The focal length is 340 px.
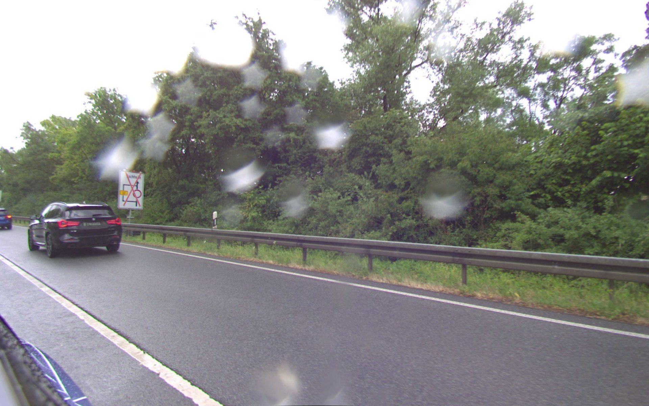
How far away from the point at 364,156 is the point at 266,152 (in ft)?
20.5

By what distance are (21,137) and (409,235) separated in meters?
59.5

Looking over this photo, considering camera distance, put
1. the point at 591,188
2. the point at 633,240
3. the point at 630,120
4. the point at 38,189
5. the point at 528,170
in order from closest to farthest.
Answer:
the point at 633,240 < the point at 630,120 < the point at 591,188 < the point at 528,170 < the point at 38,189

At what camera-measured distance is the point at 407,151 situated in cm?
1116

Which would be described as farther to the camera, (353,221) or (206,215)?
(206,215)

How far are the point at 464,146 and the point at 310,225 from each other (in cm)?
520

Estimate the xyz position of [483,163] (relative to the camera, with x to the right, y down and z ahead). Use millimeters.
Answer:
(4342, -984, 8940)

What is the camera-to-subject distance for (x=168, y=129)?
59.2ft

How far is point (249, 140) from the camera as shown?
15860 mm

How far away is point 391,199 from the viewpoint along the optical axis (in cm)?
873

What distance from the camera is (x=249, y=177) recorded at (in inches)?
626

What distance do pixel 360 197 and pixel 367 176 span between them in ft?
2.87

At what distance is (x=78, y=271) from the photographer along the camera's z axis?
7922mm

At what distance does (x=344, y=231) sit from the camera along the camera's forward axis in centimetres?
938

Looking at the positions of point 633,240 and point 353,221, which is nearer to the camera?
point 633,240

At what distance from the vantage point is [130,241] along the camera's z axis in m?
9.84

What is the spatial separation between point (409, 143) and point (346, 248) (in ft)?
16.6

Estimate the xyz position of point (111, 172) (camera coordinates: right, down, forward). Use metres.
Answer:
(-16.77, -2.31, 27.15)

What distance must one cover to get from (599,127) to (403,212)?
4.55 m

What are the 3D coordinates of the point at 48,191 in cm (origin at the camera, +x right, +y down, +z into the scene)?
(-3263, -117, 4062)

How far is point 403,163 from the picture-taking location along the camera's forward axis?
9.65m

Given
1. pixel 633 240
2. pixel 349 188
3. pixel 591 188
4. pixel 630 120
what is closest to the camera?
pixel 633 240
